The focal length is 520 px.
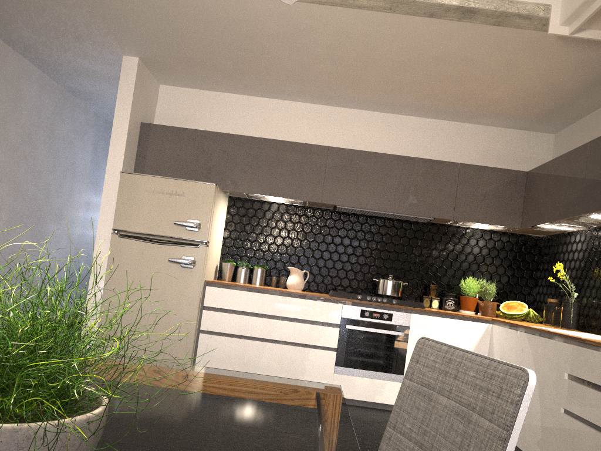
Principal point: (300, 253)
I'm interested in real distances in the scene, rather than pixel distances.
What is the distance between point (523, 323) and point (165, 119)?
380 centimetres

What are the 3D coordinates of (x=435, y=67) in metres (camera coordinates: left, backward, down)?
(-1.02, -3.93, -1.41)

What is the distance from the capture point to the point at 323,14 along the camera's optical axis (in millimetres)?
3376

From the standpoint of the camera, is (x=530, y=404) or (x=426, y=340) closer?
(x=426, y=340)

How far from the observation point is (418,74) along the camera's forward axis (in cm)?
411

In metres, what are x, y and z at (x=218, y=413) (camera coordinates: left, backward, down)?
(0.17, -1.10, 0.34)

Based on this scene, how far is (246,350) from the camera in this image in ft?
14.5

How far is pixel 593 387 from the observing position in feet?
9.25

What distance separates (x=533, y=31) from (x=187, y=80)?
306 centimetres

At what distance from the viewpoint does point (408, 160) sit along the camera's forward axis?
473 cm

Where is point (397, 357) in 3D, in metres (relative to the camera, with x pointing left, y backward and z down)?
(-0.82, -4.40, 0.87)

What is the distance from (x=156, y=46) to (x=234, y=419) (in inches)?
154

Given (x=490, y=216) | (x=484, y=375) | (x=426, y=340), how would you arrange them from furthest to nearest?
(x=490, y=216) → (x=426, y=340) → (x=484, y=375)

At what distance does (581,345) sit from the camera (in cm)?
300

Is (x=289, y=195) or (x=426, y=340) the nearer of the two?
(x=426, y=340)

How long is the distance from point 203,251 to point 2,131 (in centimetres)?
222

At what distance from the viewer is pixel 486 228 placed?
489 cm

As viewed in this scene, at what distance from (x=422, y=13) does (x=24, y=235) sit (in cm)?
435

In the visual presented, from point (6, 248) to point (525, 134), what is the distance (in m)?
5.17

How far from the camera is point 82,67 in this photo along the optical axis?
4.95 metres

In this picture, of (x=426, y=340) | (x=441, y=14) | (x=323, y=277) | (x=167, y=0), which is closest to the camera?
(x=426, y=340)

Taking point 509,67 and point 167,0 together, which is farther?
point 509,67

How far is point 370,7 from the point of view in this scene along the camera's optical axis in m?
3.20
